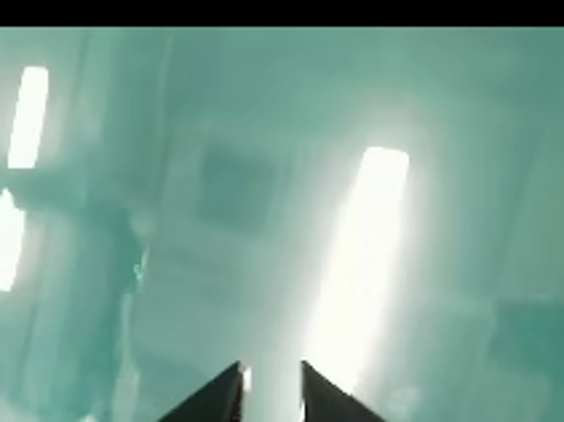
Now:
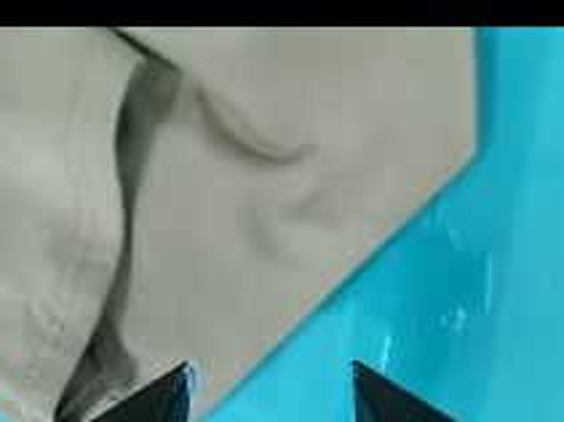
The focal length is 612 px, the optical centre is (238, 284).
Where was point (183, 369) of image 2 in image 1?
on the gripper
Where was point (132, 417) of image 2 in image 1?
on the gripper
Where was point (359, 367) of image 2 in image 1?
on the gripper
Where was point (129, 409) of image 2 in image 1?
on the gripper
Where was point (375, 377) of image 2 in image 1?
on the gripper
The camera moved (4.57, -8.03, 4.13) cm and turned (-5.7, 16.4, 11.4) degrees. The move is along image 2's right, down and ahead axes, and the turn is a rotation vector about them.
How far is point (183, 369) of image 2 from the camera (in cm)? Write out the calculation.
Same point in image 1: it moves with the camera, so can't triangulate
Depth by eye ≈ 19.0 cm
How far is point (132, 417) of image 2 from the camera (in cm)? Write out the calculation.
Same point in image 1: it moves with the camera, so can't triangulate
Depth by eye ≈ 15.3 cm
